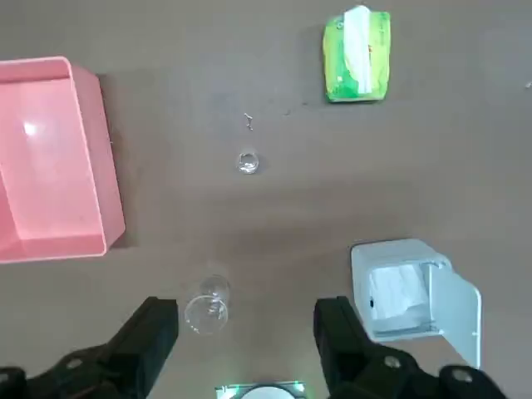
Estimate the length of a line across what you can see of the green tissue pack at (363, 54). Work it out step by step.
Actual span ≈ 10.7 cm
Opposite edges: (323, 54), (389, 54)
Apparent span = 389 − 323 = 66 px
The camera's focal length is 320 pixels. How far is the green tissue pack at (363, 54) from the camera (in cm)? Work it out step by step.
Depth = focal length × actual span ÷ apparent span = 320 × 10.7 ÷ 66 = 51.9 cm
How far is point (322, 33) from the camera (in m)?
0.565
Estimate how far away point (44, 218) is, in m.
0.635
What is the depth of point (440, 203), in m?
0.635
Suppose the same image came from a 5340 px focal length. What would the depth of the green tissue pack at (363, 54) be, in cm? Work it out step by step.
Depth = focal length × actual span ÷ apparent span = 5340 × 10.7 ÷ 66 = 865.7 cm
